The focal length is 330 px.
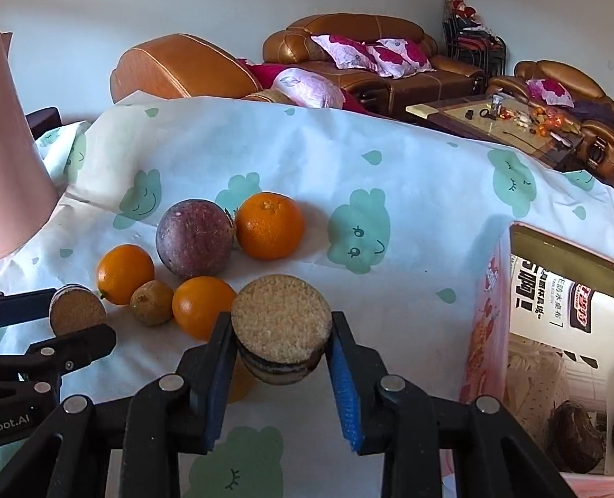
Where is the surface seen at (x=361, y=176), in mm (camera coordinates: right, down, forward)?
(39, -51, 226)

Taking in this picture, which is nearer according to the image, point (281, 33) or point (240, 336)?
point (240, 336)

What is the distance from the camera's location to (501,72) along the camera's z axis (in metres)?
3.051

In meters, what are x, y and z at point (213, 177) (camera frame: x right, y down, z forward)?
(-0.074, -0.057, 0.249)

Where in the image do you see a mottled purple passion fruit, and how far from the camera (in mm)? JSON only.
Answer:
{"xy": [194, 237], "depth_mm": 177}

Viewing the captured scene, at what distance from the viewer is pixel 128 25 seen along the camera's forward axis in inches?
59.65

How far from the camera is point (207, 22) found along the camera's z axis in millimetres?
1845

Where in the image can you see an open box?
(592, 274)

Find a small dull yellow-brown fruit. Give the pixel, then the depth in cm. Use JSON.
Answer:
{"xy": [151, 303], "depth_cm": 16.4}

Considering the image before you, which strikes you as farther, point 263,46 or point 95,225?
point 263,46

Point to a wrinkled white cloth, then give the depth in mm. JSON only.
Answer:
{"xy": [407, 169], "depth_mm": 220}

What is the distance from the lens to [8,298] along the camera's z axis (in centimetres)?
13.4

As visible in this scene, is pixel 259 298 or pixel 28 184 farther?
pixel 28 184

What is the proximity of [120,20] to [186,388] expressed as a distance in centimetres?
235.2

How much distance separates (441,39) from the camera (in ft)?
10.929

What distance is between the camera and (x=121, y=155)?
0.862 feet

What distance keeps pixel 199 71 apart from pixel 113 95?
0.994 meters

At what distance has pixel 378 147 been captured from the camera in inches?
8.94

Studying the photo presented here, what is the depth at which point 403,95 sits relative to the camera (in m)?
2.067

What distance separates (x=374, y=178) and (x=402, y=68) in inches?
100.55

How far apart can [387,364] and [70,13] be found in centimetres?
236.7
